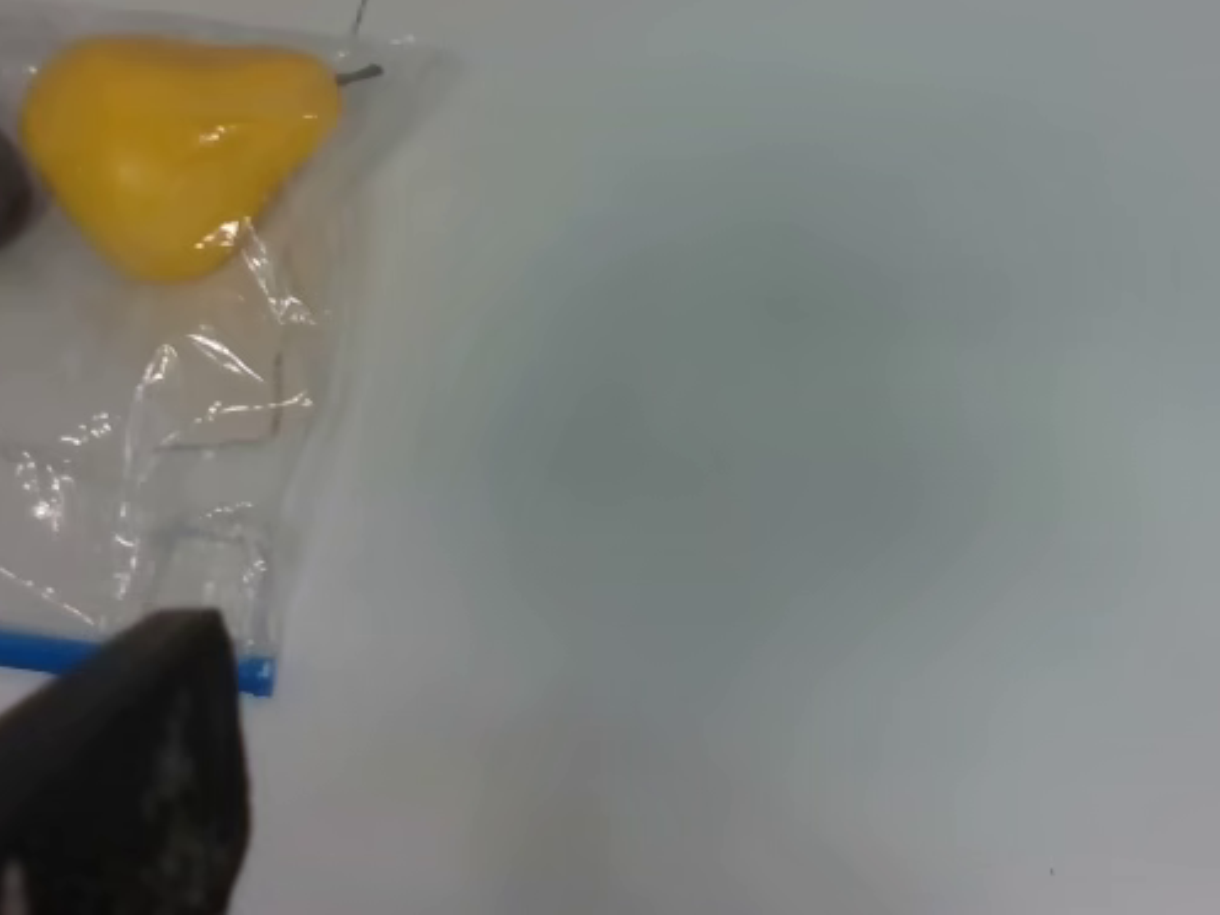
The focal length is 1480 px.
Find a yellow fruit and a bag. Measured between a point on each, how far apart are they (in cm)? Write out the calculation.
Yellow fruit: pixel (173, 141), depth ≈ 46.5 cm
Bag: pixel (163, 448), depth ≈ 45.9 cm
Gap across the image ≈ 9.5 cm
Depth gap = 46.5 - 45.9 = 0.6 cm
Distance = sqrt(gap across the image^2 + depth gap^2) = sqrt(9.5^2 + 0.6^2) = 9.5 cm
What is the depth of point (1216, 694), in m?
0.390
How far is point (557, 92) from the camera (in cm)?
54.7
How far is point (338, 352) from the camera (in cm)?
48.3
